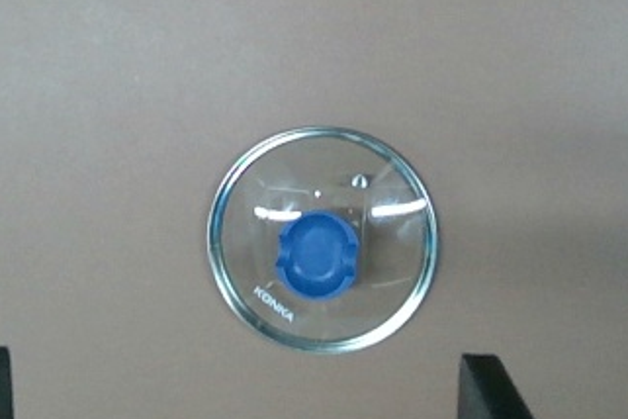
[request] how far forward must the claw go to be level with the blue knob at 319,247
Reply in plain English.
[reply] Roughly 0.354 m ahead of the tips.
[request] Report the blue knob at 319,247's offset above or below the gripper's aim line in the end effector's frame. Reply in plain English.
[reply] The up/down offset of the blue knob at 319,247 from the tool axis, in the gripper frame, is 0.063 m down.
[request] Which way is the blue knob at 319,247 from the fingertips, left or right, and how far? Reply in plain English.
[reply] For the blue knob at 319,247: 0.034 m to the right.
